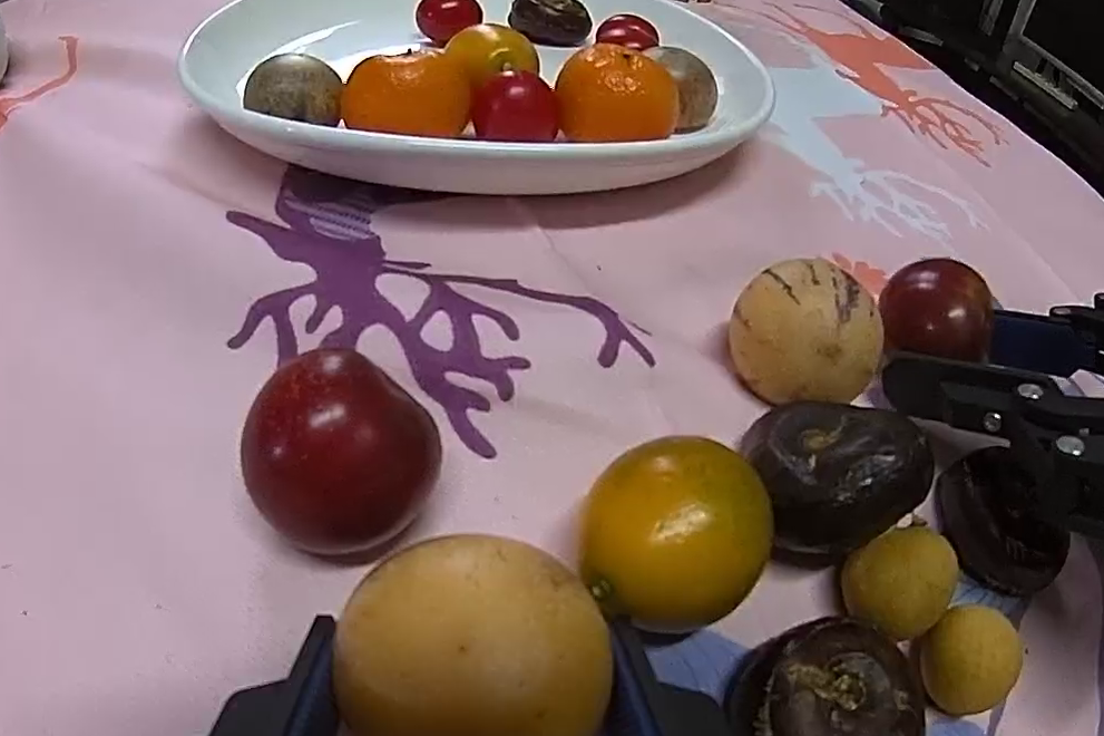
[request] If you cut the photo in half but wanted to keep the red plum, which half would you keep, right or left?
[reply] left
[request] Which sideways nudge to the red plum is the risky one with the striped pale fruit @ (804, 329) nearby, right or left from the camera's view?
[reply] right
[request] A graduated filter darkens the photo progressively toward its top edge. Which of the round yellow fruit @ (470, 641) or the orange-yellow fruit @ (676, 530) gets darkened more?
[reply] the orange-yellow fruit
